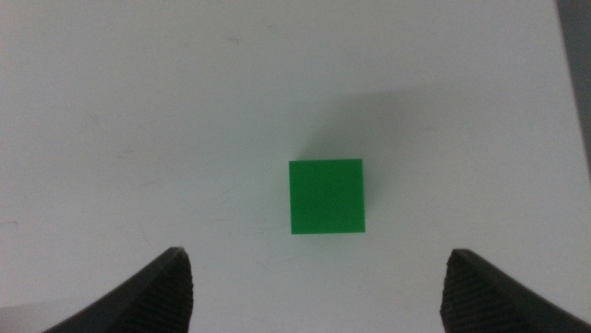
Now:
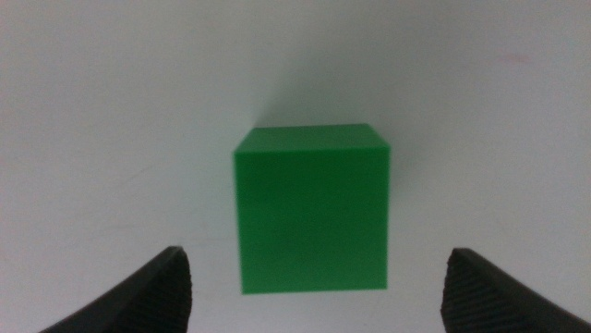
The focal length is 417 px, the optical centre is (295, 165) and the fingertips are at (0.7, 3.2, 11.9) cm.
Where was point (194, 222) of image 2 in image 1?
[258, 218]
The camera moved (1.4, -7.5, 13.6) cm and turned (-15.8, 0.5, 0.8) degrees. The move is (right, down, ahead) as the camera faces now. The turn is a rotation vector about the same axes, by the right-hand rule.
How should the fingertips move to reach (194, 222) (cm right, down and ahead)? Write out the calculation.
Same point in image 1: (258, 218)
Lens distortion: small
Corrected for the turn = (258, 218) rotated by (15.8, -0.5, -0.8) degrees = (254, 103)
Parallax in y = 103 - 222 = -119 px
Pixels from centre = 103 - 165 = -62 px
Depth = (focal length * move down - pixels from centre * move ahead) / parallax = (417 * (-7.5) - (-62) * 13.6) / (-119) = (-3127.5 - (-843.2)) / (-119) = -2284.3 / (-119) = 19.2 cm
Right of the camera = (x - centre x) * depth / focal length = (194 - 295) * 19.2 / 417 = -4.7 cm
Down from the camera = (y - centre y) * depth / focal length = (222 - 165) * 19.2 / 417 = 2.6 cm
Offset = (right, down, depth) - fingertips = (-4.7, 2.6, 19.2) - (0.7, 3.2, 11.9) = (-5.4, -0.6, 7.3) cm
If I closed now, would that point be between the fingertips? no
